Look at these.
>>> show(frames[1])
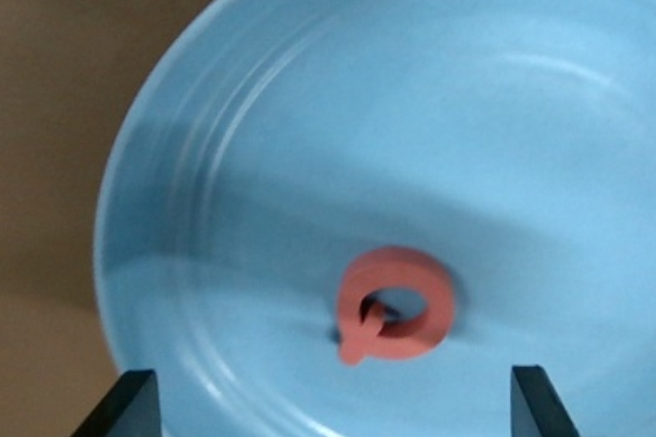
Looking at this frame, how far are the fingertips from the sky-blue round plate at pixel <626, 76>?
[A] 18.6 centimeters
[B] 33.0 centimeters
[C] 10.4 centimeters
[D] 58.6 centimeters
C

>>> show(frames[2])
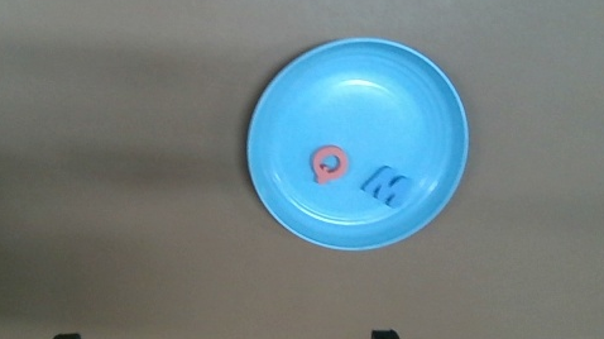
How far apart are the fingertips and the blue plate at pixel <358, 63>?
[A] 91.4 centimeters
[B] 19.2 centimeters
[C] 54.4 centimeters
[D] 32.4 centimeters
D

